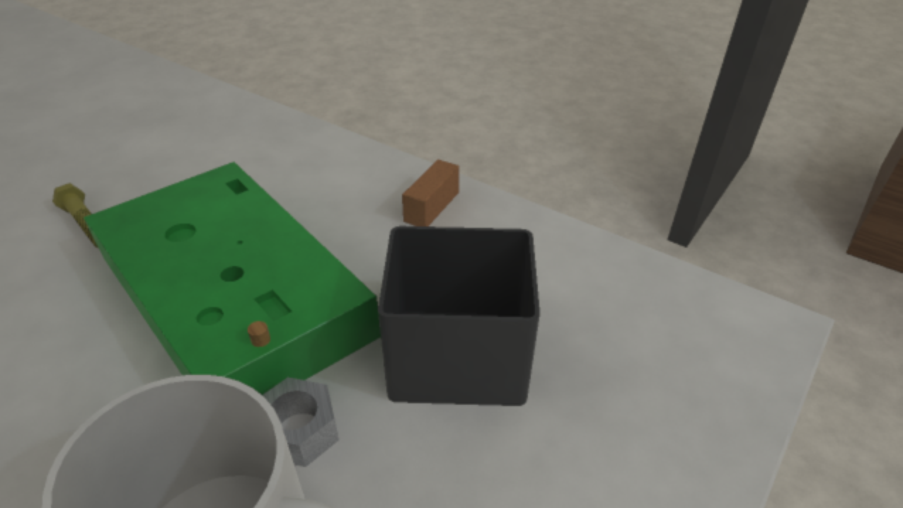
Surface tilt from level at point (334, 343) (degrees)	90 deg
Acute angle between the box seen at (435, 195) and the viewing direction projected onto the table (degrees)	28 deg
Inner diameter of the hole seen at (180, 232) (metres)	0.02 m
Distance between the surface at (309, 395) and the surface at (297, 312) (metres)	0.05 m
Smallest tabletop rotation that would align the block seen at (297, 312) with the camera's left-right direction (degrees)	51 deg
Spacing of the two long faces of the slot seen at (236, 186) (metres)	0.01 m
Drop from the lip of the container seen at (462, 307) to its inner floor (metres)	0.07 m
